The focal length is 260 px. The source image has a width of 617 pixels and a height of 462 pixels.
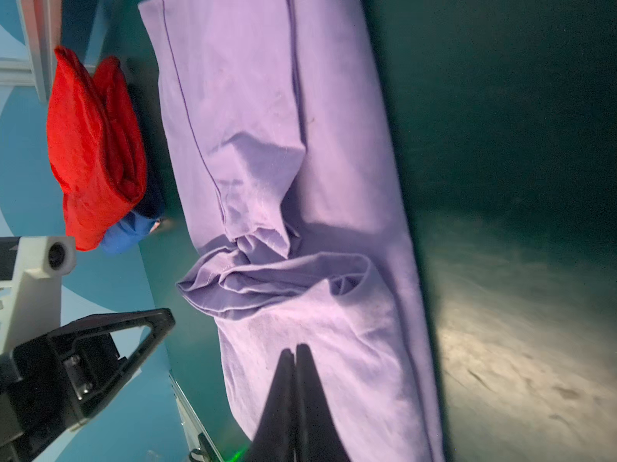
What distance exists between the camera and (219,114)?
16.3cm

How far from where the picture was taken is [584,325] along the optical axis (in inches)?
3.34

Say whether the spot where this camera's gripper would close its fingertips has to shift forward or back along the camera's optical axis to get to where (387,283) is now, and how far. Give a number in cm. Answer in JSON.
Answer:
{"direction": "forward", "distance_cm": 2.3}

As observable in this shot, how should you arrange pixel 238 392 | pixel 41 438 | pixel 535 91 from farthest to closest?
pixel 238 392 → pixel 41 438 → pixel 535 91

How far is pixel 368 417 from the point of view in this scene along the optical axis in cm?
14.2

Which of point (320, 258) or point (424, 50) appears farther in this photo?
point (320, 258)

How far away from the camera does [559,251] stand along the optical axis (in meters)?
0.083

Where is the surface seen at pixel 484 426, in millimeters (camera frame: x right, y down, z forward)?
(70, 74, 116)

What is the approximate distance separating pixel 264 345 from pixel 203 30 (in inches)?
8.16

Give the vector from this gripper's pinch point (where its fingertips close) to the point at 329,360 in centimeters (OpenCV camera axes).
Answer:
(2.0, 2.3, 5.4)

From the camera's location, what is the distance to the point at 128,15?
26.4cm

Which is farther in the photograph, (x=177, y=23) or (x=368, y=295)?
(x=177, y=23)

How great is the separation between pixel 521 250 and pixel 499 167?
0.085ft

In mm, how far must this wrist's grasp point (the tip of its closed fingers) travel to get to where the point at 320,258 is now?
52

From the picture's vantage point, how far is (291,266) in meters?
0.150

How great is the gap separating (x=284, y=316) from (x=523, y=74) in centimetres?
15.2

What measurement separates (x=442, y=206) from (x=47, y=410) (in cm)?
25.7

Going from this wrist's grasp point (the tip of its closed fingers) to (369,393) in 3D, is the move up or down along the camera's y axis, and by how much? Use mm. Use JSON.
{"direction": "down", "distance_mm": 31}

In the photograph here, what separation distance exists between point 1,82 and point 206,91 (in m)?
0.557

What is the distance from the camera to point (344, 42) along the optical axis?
0.324 ft

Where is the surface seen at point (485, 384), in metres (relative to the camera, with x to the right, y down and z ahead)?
(0.068, 0.055, 0.110)

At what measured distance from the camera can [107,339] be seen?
196 mm

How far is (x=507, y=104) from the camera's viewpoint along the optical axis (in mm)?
80

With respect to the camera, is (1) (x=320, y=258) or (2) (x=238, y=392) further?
(2) (x=238, y=392)

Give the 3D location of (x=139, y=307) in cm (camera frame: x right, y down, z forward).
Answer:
(-41.2, 17.2, 61.0)

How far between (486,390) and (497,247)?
56mm

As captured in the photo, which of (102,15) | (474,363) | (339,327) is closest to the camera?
(474,363)
